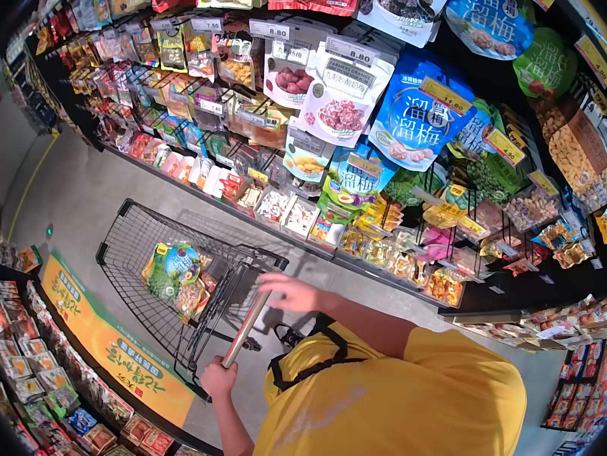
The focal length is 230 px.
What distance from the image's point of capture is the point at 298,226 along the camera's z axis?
1.342 meters

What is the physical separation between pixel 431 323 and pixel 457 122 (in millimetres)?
1487

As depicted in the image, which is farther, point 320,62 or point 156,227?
point 156,227

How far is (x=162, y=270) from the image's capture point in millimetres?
911

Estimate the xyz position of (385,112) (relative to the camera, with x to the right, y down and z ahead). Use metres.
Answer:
(0.197, -0.276, 0.489)

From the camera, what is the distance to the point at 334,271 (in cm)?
144.7

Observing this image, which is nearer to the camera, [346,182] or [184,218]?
[346,182]

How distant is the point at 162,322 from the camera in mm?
713

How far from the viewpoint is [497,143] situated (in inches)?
12.13

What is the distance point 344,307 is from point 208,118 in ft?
2.773

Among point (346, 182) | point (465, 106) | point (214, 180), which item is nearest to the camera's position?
point (465, 106)

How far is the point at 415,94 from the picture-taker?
400mm

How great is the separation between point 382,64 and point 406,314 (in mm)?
1433

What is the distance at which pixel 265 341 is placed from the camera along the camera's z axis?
4.226ft

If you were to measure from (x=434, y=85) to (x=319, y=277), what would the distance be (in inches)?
50.90

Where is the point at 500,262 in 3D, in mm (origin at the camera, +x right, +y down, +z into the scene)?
(1091, 199, 939)

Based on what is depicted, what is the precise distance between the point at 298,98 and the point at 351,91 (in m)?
0.176

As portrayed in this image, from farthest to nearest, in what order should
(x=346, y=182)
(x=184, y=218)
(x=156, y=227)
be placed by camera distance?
(x=184, y=218), (x=156, y=227), (x=346, y=182)

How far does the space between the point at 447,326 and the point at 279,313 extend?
123.5 cm

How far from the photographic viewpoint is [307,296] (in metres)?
0.477

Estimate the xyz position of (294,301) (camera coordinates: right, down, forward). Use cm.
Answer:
(-2.0, 15.6, 47.9)

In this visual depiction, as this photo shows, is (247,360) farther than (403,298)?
No

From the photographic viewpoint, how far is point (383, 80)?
383 millimetres
